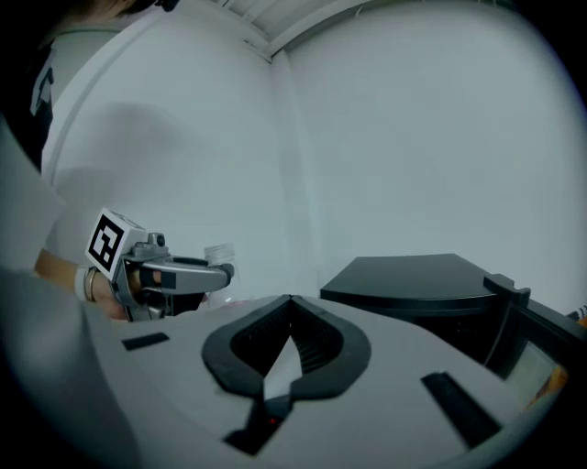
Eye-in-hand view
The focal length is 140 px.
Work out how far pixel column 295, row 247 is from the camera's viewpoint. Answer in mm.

That's 677 mm.

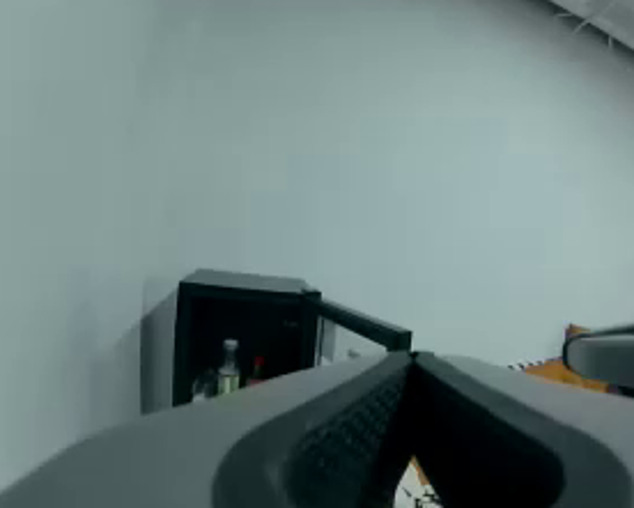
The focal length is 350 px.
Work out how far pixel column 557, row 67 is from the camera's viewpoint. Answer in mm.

That's 1479 mm.

